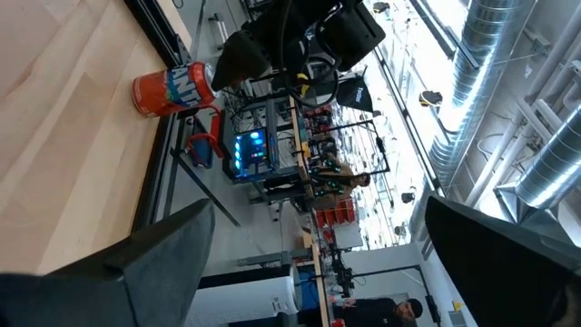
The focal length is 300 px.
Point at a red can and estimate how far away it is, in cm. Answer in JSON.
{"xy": [170, 91], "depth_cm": 44.4}
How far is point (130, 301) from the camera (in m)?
0.061
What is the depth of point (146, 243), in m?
0.071
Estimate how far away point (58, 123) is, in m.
0.312
